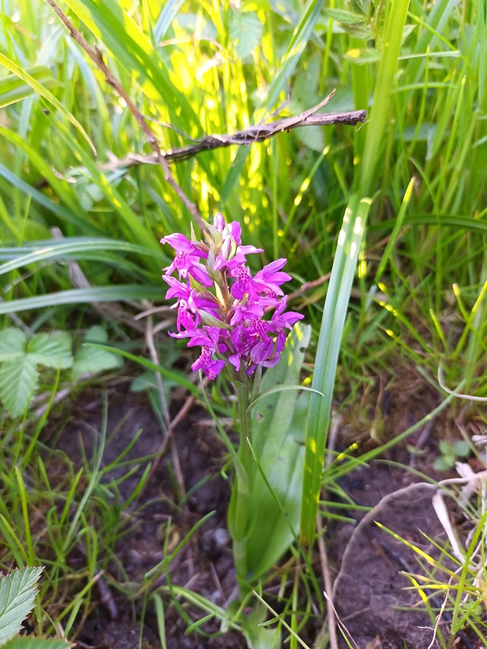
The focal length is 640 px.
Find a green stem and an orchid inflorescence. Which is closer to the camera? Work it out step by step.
Green stem: pixel (242, 487), depth ≈ 27.1 cm
Orchid inflorescence: pixel (227, 301), depth ≈ 24.3 cm
Depths: 24.3 < 27.1
Answer: orchid inflorescence
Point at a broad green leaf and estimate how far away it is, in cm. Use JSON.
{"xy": [277, 459], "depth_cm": 30.0}
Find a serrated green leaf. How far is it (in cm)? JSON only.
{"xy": [95, 360], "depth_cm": 34.0}
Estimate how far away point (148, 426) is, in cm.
37.0
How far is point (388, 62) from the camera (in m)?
0.295
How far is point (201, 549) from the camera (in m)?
0.331
